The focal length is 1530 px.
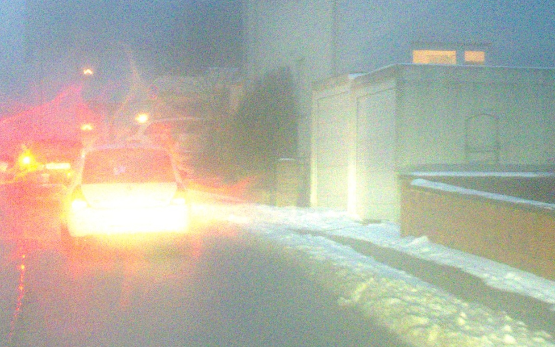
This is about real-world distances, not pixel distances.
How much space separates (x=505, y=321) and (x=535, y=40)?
20.9 metres

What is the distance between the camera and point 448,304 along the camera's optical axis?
1251 cm

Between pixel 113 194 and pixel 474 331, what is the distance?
28.2 feet

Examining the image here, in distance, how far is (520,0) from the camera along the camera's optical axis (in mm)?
31984

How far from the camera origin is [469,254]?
56.7ft

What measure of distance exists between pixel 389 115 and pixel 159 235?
6932 mm

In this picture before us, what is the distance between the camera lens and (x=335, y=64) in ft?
108

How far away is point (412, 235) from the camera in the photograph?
20.5 m

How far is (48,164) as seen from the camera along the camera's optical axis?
32.2 m

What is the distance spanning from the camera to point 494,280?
1517 centimetres

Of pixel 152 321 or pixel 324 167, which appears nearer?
pixel 152 321

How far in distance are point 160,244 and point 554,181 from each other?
5491mm

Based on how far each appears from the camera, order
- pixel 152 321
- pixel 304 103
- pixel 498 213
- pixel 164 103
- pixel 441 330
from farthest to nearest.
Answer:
pixel 164 103
pixel 304 103
pixel 498 213
pixel 152 321
pixel 441 330

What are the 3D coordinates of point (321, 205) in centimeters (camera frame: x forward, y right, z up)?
(2858, 82, -59)

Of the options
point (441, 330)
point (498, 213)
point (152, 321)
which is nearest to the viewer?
point (441, 330)

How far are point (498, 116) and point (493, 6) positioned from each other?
8.88 m

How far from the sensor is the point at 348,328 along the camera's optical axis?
12.2 metres

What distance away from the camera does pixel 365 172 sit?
25861 millimetres

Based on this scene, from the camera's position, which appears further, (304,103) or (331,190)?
(304,103)

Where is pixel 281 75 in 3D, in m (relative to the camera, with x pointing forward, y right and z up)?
(39.38, 0.11, 2.50)

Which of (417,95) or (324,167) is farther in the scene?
(324,167)

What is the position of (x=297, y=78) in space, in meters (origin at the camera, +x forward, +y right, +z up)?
(31.92, 0.41, 1.97)

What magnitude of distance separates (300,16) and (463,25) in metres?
6.18
